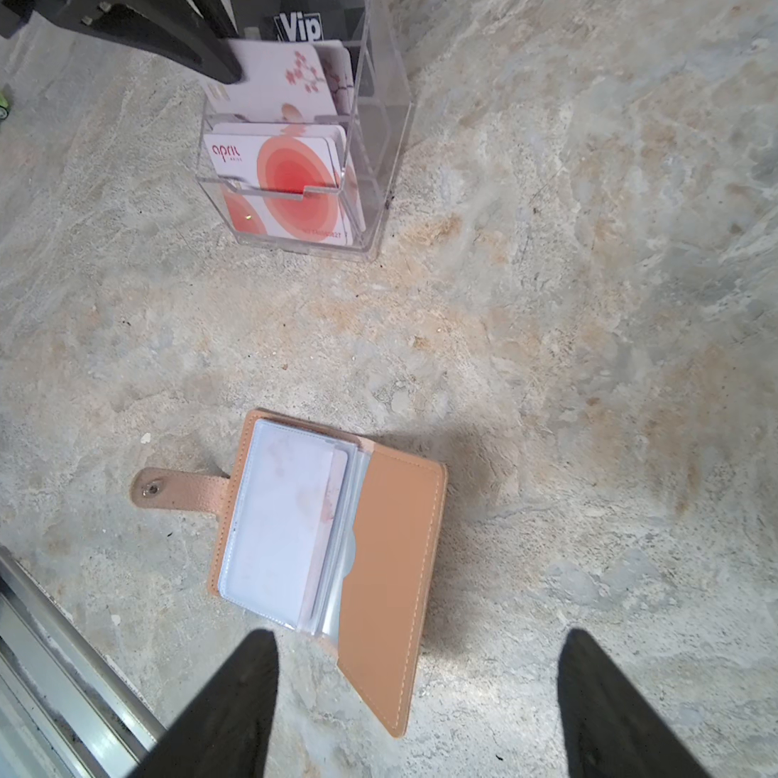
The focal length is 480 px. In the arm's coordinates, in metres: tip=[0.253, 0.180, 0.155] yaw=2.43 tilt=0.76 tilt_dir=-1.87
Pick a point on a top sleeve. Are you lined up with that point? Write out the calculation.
Top sleeve: at (279, 523)
Where the gripper would land, going straight down: (524, 560)
Error right in the picture ~ -0.132 m
Error up in the picture ~ 0.014 m
Picture right, in the arm's axes = (cos(yaw), sin(yaw)) = (cos(2.43), sin(2.43)) = (-0.757, 0.653)
Picture up, in the arm's axes = (-sin(yaw), cos(yaw)) = (-0.653, -0.757)
Move = error right * picture right + error up * picture up = -0.132 * (-0.757, 0.653) + 0.014 * (-0.653, -0.757) = (0.091, -0.097) m
Target = tip + move = (0.253, 0.180) + (0.091, -0.097) = (0.344, 0.083) m
Distance to move = sqrt(0.091**2 + (-0.097)**2) = 0.133 m
Lined up (within 0.02 m)? 0.133 >= 0.02, so no
